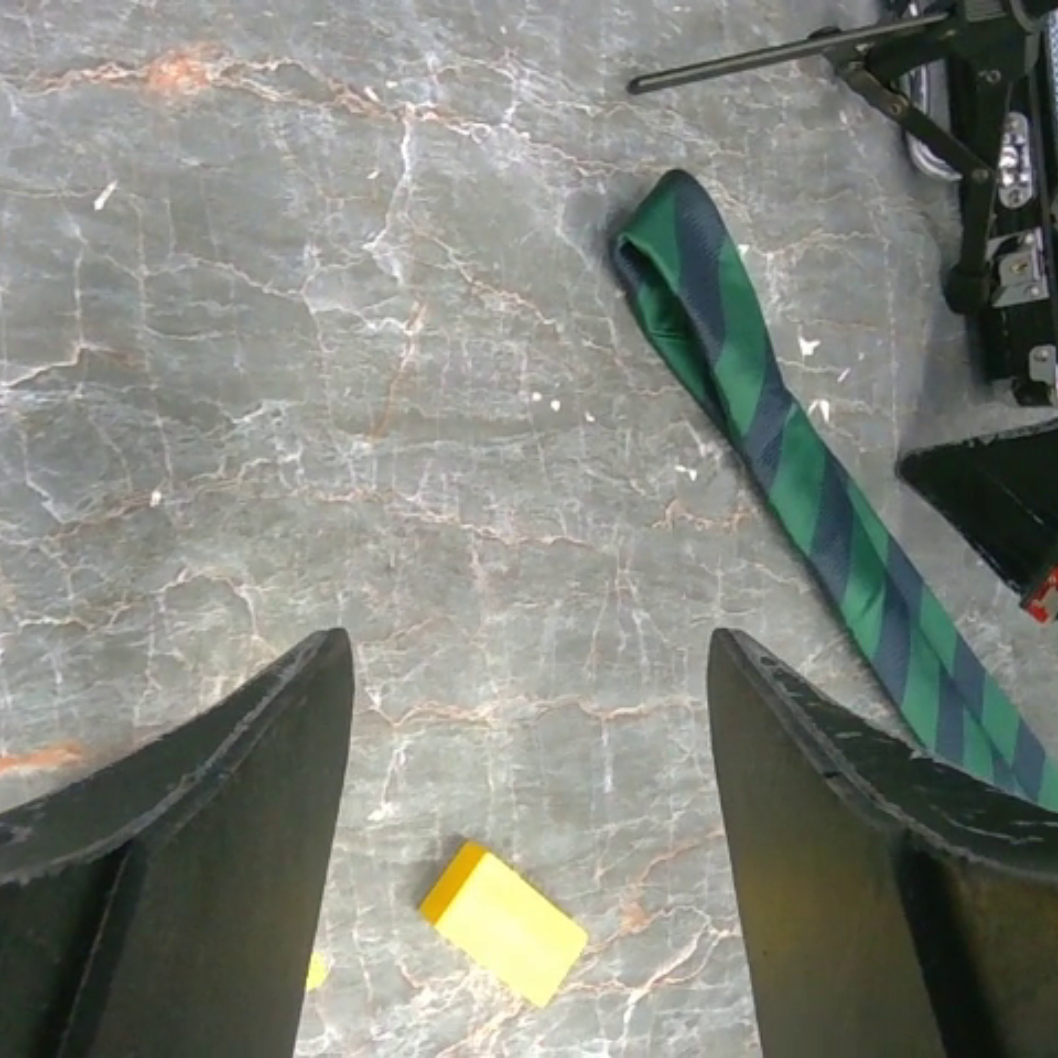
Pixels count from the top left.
**Would a line sliding down from the top of the photo reach the dark green-and-navy plaid fabric necktie seen at (673, 254) before the yellow block seen at (497, 920)?**
yes

**Were this image turned on its side clockwise, would the dark green-and-navy plaid fabric necktie seen at (673, 254) be shown above or below the yellow block seen at (497, 920)?**
below

**If the arm must approach the dark green-and-navy plaid fabric necktie seen at (673, 254) from the side without crossing over the yellow block seen at (497, 920) in the image, should it come from the right or left?**
right

**A scan reads the image's pixels row by row starting from the top. Which does it reach first, the yellow block seen at (497, 920) or the dark green-and-navy plaid fabric necktie seen at (673, 254)?**
the dark green-and-navy plaid fabric necktie

